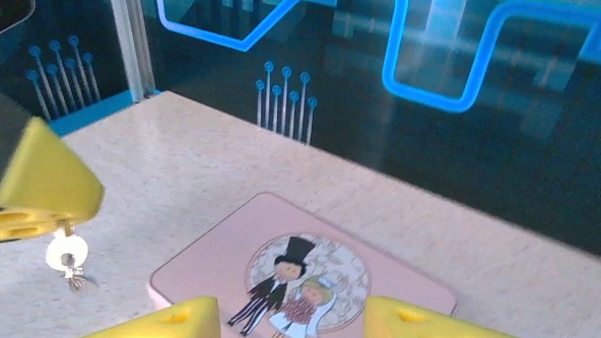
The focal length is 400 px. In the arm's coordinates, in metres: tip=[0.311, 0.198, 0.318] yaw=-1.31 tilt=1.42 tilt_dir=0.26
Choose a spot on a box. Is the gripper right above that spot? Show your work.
Box: pixel (396, 281)
Where the gripper would land: below the image
Error right in the image ≈ 0.108 m
Error up in the image ≈ 0.193 m
Image right, in the arm's axes = (cos(yaw), sin(yaw)) = (cos(-1.31), sin(-1.31)) = (0.258, -0.966)
Image up, in the arm's axes = (-sin(yaw), cos(yaw)) = (0.966, 0.258)
Move = error right · image right + error up · image up = 0.108 · (0.258, -0.966) + 0.193 · (0.966, 0.258) = (0.214, -0.055) m
Goal = tip + move = (0.311, 0.198) + (0.214, -0.055) = (0.525, 0.143) m
Distance to move = √(0.214² + (-0.055)²) = 0.221 m
Lined up (within 0.02 m)? 0.221 ≥ 0.02, so no
